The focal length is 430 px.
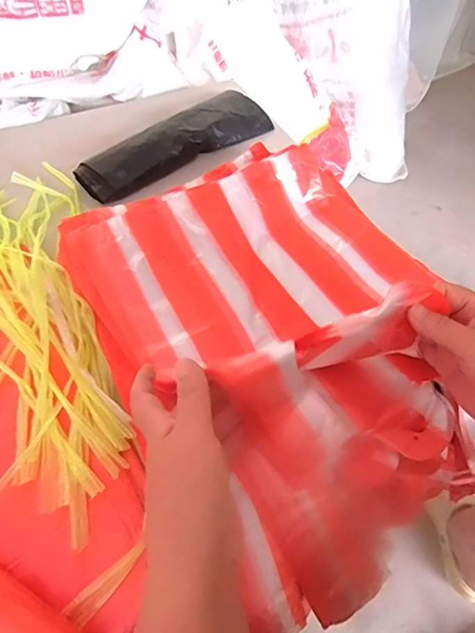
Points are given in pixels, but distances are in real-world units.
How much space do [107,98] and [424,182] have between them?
3.241ft

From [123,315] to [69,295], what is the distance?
0.123 metres

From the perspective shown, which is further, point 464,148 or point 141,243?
point 464,148

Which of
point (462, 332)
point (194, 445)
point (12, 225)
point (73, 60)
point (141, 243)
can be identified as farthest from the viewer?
point (73, 60)

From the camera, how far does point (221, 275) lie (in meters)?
0.465

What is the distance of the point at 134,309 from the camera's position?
0.435 m

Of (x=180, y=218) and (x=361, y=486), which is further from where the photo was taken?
(x=180, y=218)

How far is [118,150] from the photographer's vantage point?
25.64 inches

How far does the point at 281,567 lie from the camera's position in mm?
342

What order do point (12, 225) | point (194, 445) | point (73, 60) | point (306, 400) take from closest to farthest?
point (194, 445)
point (306, 400)
point (12, 225)
point (73, 60)

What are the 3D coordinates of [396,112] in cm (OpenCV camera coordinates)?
(47.3, -61.0, 127.3)

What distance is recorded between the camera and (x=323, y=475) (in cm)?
36.6

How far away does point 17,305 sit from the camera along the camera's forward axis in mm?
505

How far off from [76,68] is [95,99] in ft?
0.348

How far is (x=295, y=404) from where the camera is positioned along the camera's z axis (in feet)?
1.178

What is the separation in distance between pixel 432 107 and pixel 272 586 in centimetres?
164.9

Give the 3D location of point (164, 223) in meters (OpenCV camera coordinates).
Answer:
(-0.080, -0.104, 0.473)

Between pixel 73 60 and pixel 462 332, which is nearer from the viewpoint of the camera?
pixel 462 332

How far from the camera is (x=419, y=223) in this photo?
1265 mm

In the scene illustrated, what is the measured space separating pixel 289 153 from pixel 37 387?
15.87 inches

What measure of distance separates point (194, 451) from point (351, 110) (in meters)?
1.225

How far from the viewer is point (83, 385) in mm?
443

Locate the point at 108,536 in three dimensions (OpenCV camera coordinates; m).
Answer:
(-0.114, 0.194, 0.377)
